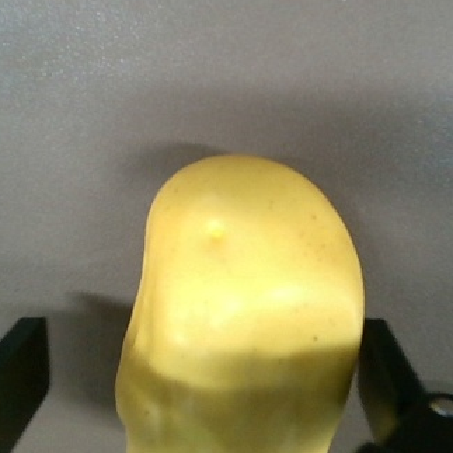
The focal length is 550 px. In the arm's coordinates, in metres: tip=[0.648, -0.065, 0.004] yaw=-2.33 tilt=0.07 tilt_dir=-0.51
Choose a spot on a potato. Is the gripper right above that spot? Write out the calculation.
Potato: at (243, 327)
Where the gripper would land: (204, 355)
Offset right in the image: about 0.012 m
Offset up in the image: about 0.024 m
Image right, in the arm's axes = (cos(yaw), sin(yaw)) = (cos(-2.33), sin(-2.33)) = (-0.688, -0.725)
Image up, in the arm's axes = (-sin(yaw), cos(yaw)) = (0.725, -0.688)
Move = offset right * image right + offset up * image up = 0.012 * (-0.688, -0.725) + 0.024 * (0.725, -0.688) = (0.009, -0.025) m
Goal = tip + move = (0.648, -0.065) + (0.009, -0.025) = (0.657, -0.090) m
Distance to move = sqrt(0.009^2 + (-0.025)^2) = 0.027 m
Lined up (within 0.02 m)? 0.027 >= 0.02, so no
